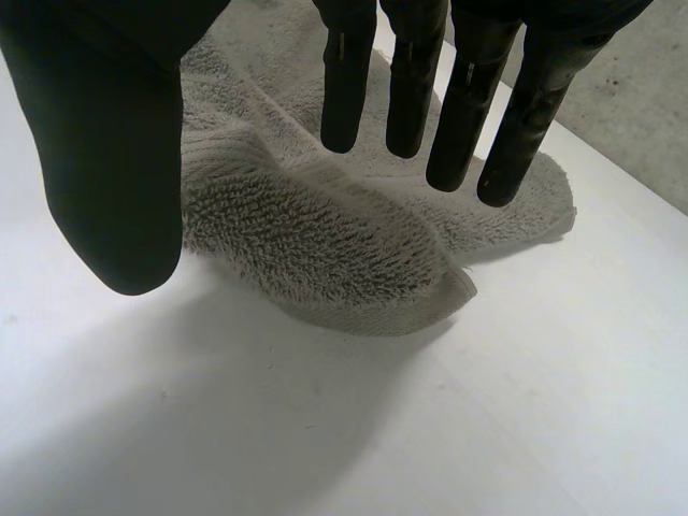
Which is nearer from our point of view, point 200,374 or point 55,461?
point 55,461

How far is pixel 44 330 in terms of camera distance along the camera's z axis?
0.125 m

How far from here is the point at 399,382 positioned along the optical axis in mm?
169

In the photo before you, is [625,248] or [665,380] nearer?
[665,380]

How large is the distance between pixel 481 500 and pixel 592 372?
0.117 m

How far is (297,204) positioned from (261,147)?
2.2 cm

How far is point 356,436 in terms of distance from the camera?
0.477ft

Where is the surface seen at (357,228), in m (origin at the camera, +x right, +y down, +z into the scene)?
(0.006, -0.009, 0.143)

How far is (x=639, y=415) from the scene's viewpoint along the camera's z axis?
0.721 ft

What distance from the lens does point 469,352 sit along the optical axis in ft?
0.646

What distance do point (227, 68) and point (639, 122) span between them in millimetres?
576

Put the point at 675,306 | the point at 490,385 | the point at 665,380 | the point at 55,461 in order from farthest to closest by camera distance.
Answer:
the point at 675,306, the point at 665,380, the point at 490,385, the point at 55,461

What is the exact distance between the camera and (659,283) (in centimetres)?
34.1

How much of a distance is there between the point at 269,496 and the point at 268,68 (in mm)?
258

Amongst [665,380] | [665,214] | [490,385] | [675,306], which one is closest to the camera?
[490,385]

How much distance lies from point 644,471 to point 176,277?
22.5cm

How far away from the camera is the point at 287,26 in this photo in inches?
13.17

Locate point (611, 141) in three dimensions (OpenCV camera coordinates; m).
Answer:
(0.369, -0.154, 0.572)

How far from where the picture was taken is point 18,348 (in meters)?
0.119

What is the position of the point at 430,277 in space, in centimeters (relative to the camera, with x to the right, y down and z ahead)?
(3.5, 0.9, 16.6)

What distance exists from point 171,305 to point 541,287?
0.706ft

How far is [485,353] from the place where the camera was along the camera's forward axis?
0.202m

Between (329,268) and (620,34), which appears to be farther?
(620,34)
